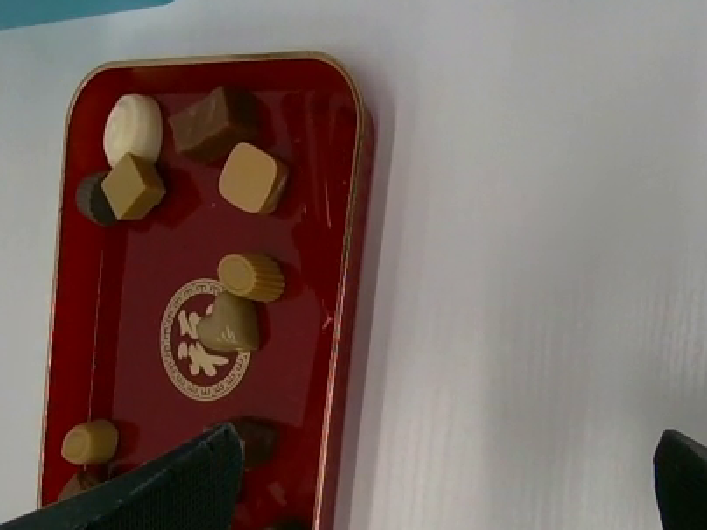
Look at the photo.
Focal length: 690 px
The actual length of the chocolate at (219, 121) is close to 1.6 inches.
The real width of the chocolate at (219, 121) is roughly 0.9 inches.
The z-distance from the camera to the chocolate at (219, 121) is 11.0 inches.
